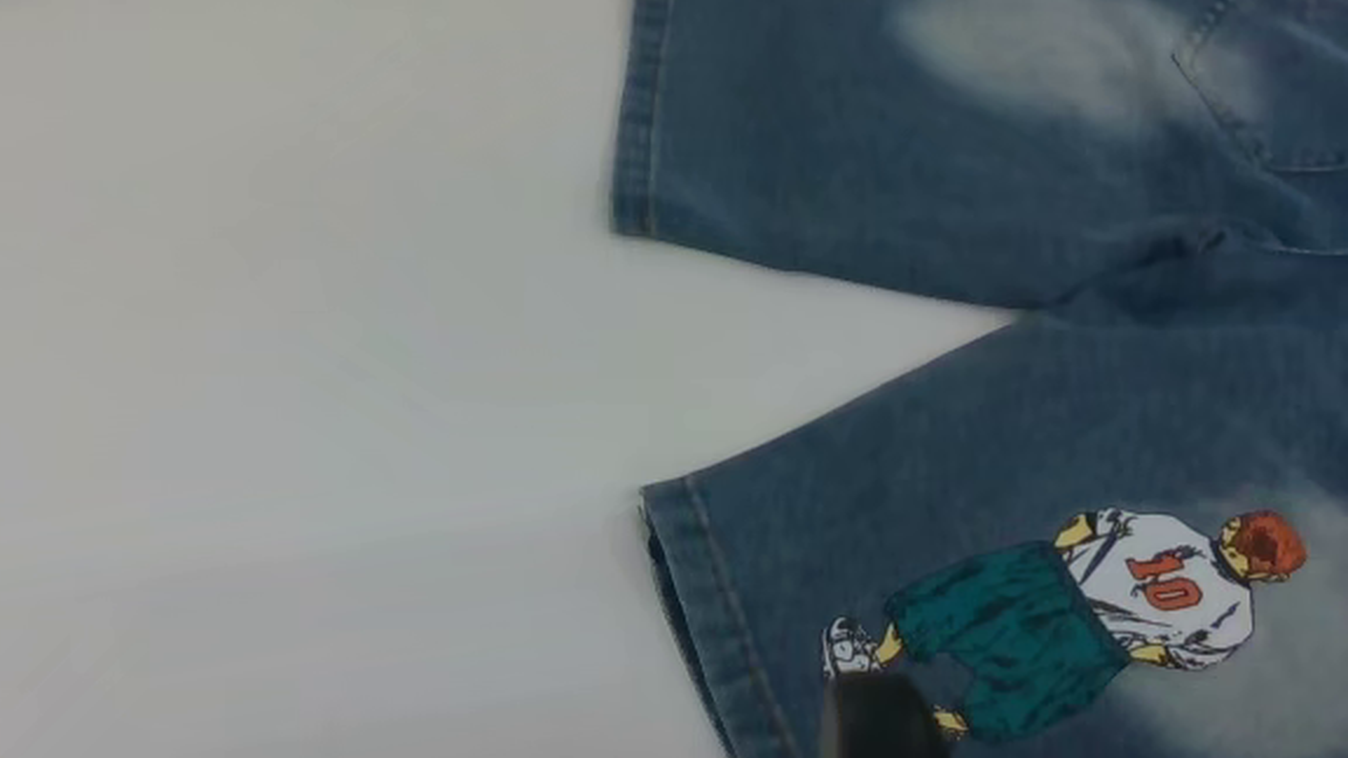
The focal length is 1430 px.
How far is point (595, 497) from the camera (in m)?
0.52
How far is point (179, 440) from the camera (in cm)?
53.1
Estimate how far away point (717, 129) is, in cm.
62.3
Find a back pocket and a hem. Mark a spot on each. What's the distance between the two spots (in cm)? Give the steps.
Back pocket: at (1262, 57), depth ≈ 64.8 cm
Hem: at (700, 600), depth ≈ 49.1 cm
Offset across the image ≈ 34.6 cm
Depth offset = 64.8 - 49.1 = 15.7 cm
Distance = √(offset across the image² + depth offset²) = √(34.6² + 15.7²) = 38.0 cm
